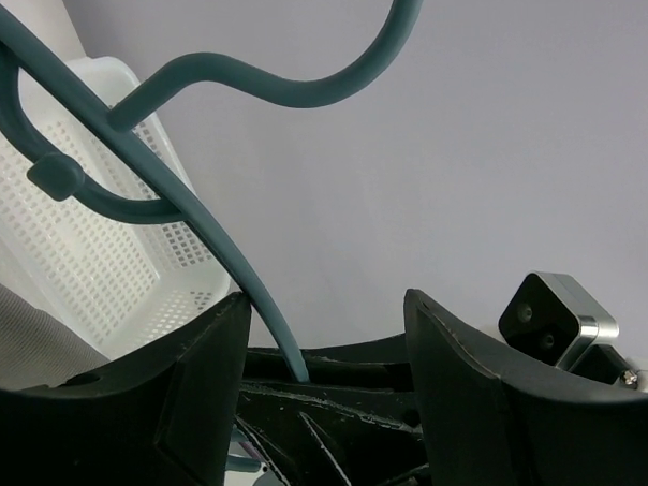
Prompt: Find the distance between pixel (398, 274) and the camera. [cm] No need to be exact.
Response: 66

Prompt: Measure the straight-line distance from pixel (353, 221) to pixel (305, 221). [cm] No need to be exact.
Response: 8

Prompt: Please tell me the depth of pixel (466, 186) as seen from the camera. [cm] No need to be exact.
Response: 58

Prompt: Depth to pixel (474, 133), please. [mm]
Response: 546

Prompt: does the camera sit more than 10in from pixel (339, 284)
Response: Yep.

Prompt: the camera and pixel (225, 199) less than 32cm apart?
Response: Nope.

